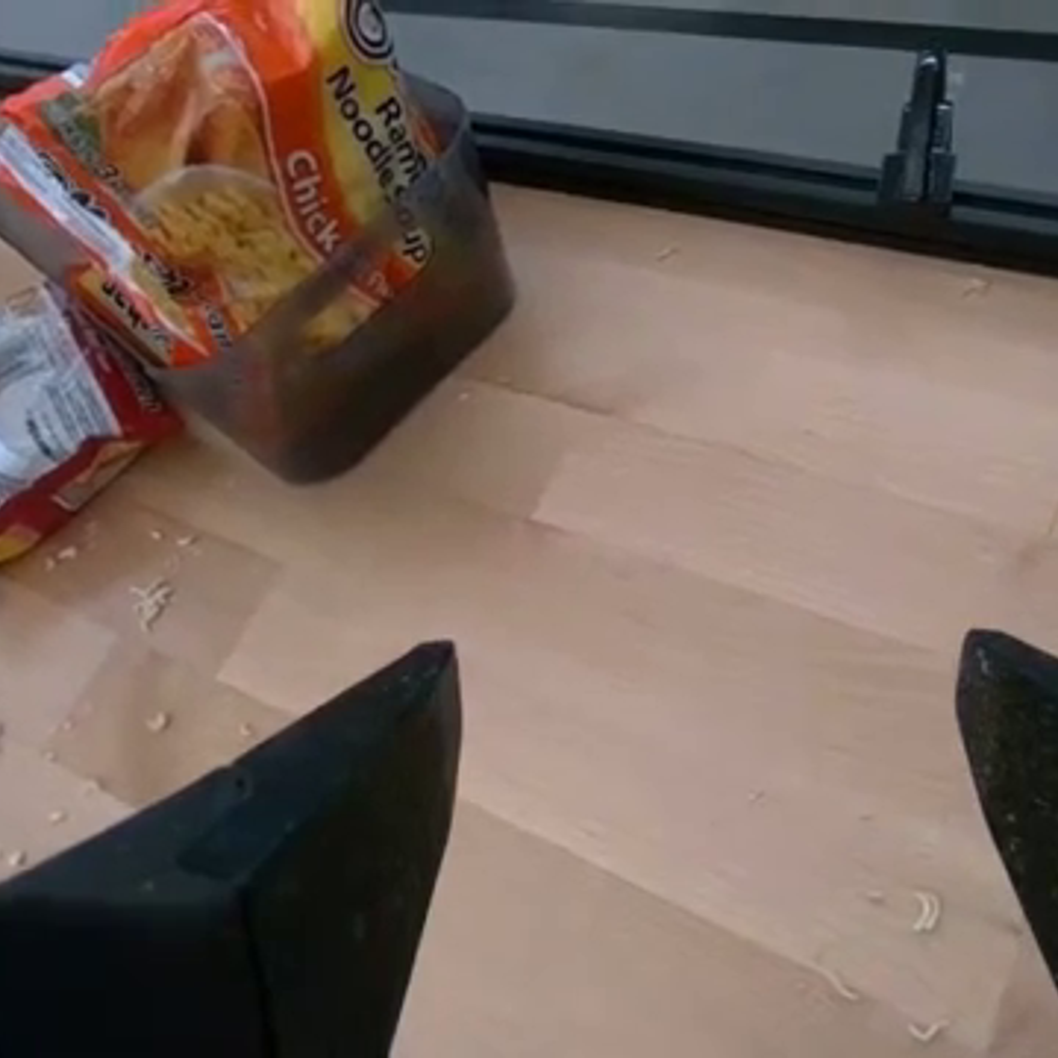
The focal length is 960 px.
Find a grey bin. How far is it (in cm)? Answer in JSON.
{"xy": [307, 407], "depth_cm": 33.2}
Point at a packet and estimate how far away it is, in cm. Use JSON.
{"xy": [19, 415], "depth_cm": 36.2}
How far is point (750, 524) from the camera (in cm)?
31.4
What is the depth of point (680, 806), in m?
0.27
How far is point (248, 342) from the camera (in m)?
0.30
